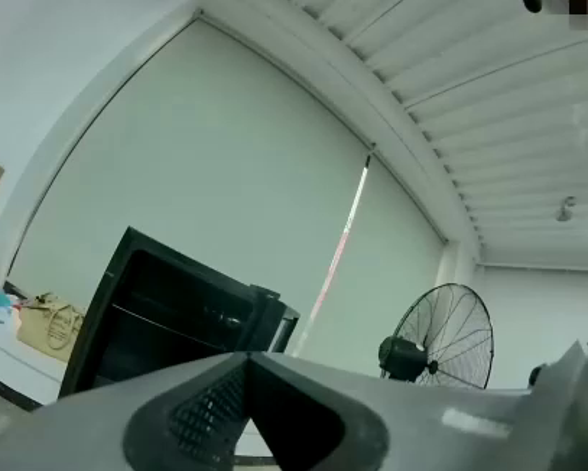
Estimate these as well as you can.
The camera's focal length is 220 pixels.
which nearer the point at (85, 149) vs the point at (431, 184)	the point at (85, 149)
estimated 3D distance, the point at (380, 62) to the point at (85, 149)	1.99 meters
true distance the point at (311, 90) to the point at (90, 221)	1.69 meters
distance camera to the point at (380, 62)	1.40 meters
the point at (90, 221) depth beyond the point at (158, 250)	0.33 meters
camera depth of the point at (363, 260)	1.69 meters
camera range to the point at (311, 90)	1.51 meters
